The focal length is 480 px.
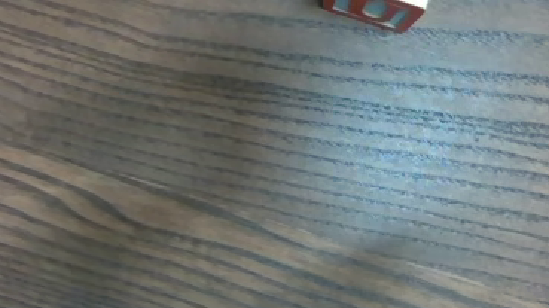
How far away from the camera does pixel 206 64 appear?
0.17 m

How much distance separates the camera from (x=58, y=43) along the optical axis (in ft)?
0.57

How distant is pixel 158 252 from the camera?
0.17 meters

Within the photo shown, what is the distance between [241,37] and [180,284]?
0.09 m

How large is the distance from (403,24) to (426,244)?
78 millimetres

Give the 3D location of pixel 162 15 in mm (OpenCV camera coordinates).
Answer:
(-38, -48, 173)

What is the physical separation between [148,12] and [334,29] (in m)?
0.07

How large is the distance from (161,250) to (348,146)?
0.248ft

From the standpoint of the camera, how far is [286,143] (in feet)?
0.56

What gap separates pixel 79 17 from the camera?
174mm

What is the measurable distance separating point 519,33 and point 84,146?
16.1 centimetres

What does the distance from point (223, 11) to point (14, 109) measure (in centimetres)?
8.0

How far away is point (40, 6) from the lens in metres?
0.17

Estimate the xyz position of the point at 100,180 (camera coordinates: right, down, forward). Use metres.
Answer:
(-0.060, 0.010, 0.173)

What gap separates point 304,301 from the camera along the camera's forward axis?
171 mm

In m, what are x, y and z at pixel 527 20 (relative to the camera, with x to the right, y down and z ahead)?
(0.092, -0.049, 0.171)

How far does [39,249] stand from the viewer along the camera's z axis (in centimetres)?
17.3

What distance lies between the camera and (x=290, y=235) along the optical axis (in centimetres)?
17.1
